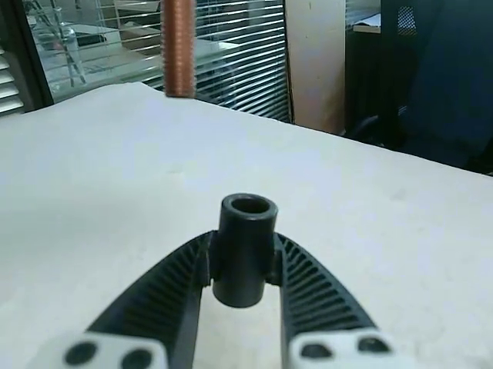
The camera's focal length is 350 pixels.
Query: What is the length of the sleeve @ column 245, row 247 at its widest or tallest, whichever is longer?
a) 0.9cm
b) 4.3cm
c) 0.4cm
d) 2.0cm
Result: b) 4.3cm
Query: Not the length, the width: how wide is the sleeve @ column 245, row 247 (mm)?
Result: 23mm
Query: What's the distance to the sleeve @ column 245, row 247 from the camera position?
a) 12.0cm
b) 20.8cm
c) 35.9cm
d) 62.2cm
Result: a) 12.0cm
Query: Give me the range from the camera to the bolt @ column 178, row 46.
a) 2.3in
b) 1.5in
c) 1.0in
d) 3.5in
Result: d) 3.5in
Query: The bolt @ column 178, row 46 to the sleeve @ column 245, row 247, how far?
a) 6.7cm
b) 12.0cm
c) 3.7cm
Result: a) 6.7cm
